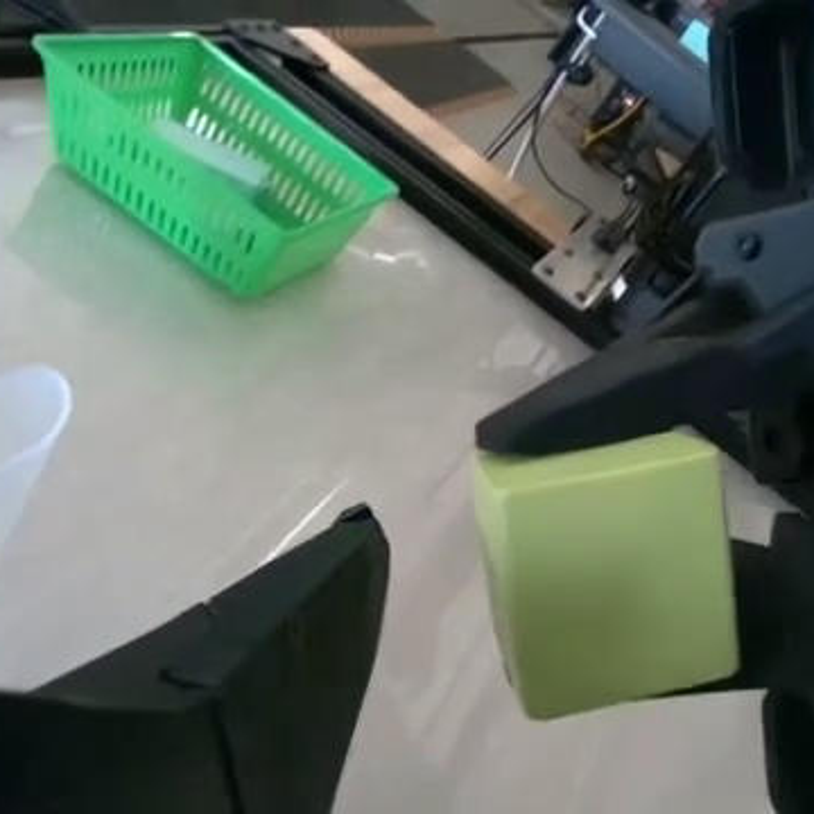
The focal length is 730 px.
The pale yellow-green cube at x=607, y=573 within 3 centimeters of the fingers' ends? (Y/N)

Y

